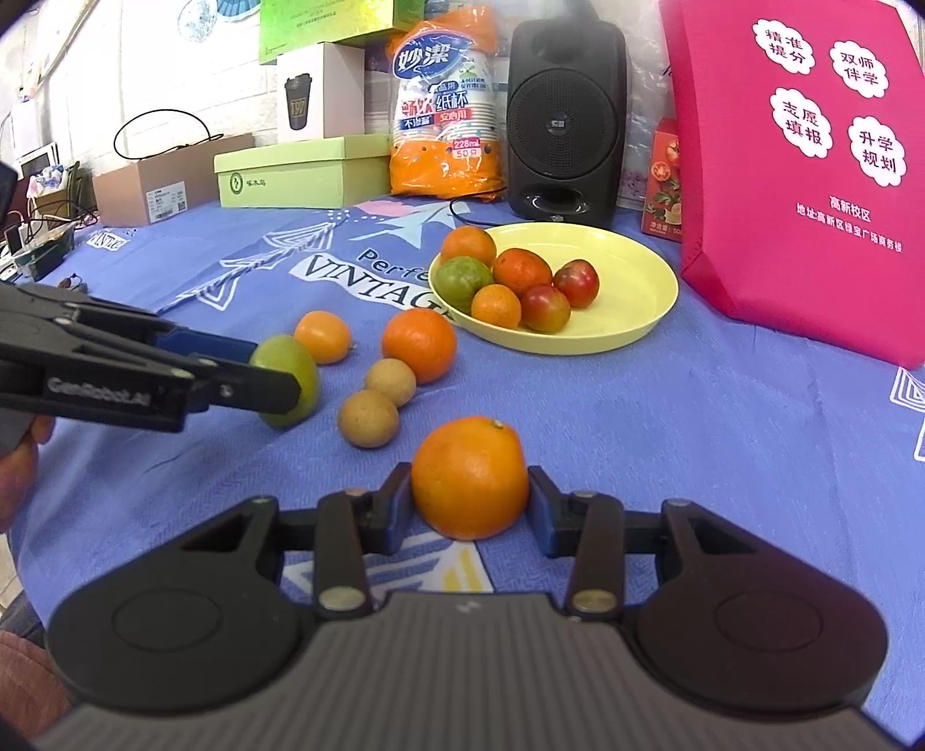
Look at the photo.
If the black speaker were nudged slightly to the right from the camera's view, would the black speaker and the small orange at <419, 337> end up closer together or further apart?

Further apart.

Two claims: the small orange at <419, 337> is to the left of the black speaker, or the small orange at <419, 337> is to the right of the black speaker, from the camera's view. Which direction appears in the false claim: right or left?

Right.

Is it true that the small orange at <419, 337> is closer to the camera than the black speaker?

Yes.

Suppose a toy car drives from the light green box at <322, 173> straight to the photo's left side. Does it have to cross the middle of the photo?

No.

Suppose the lens is sharp at the distance of the black speaker. Is the large orange at <470, 486> blurry from being behind the focus or in front of the focus?

In front of the focus.

